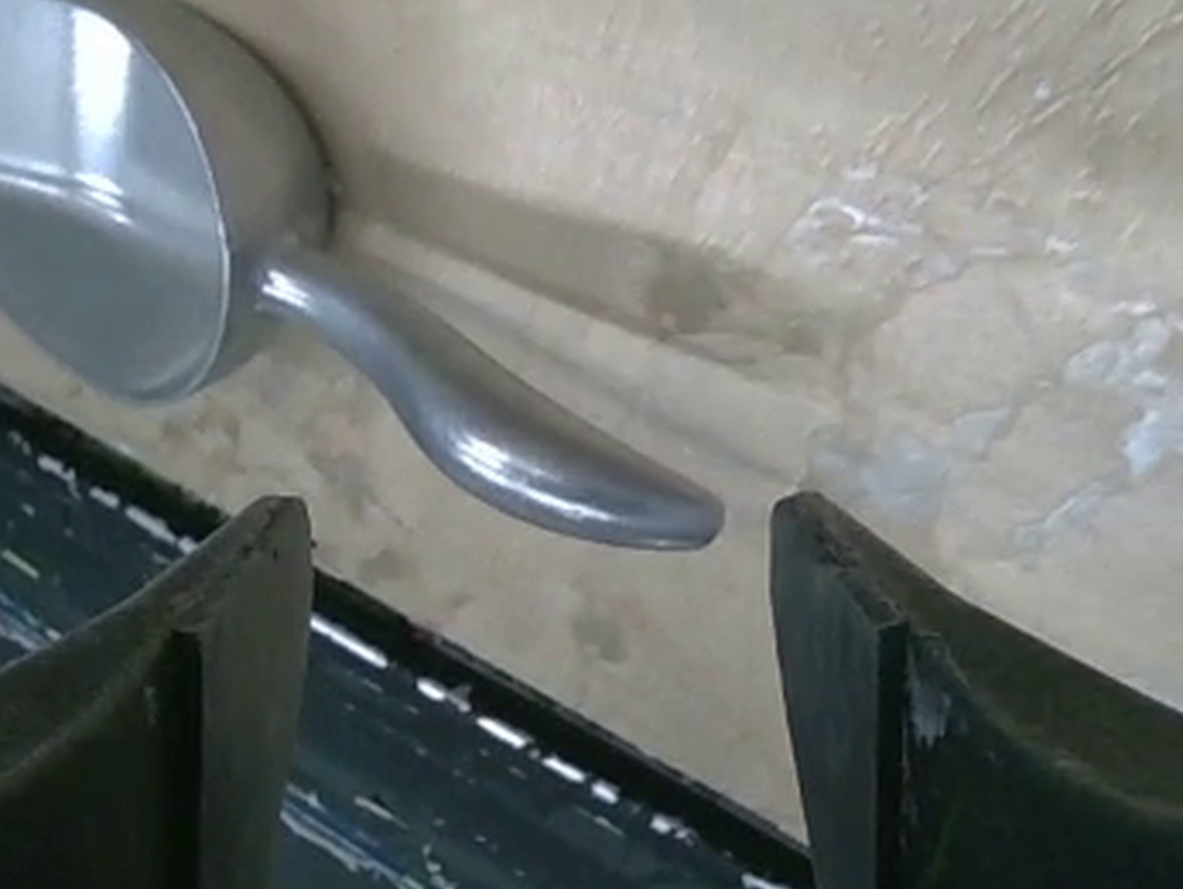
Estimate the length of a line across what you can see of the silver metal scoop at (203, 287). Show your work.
Physical span ≈ 6.5 cm
Endpoints: (107, 390), (323, 161)
Apparent span = √((323 − 107)² + (390 − 161)²) = 315 px
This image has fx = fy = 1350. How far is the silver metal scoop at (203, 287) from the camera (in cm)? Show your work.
Distance from the camera = focal length × physical span / apparent span = 1350 × 6.5 / 315 = 27.9 cm
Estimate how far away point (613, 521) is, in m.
0.209
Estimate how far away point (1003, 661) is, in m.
0.095
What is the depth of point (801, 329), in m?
0.230
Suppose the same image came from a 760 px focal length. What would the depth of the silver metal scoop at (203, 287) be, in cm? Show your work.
Distance from the camera = focal length × physical span / apparent span = 760 × 6.5 / 315 = 15.7 cm
